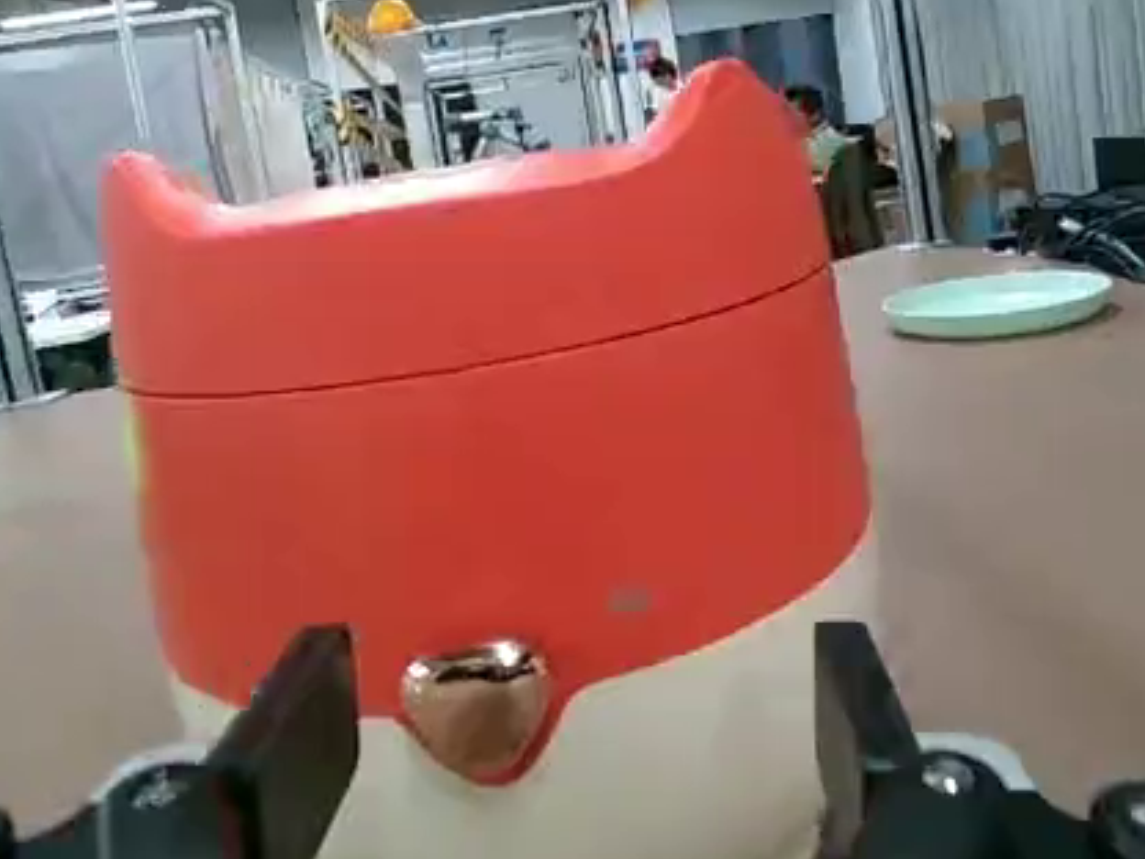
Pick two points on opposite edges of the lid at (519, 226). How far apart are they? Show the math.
Actual size: about 14.5 cm
Endpoints: (112, 289), (811, 182)
Apparent size = sqrt((811 - 112)^2 + (289 - 182)^2) = 707 px
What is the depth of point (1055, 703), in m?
0.314
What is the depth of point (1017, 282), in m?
0.943
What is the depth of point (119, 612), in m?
0.506
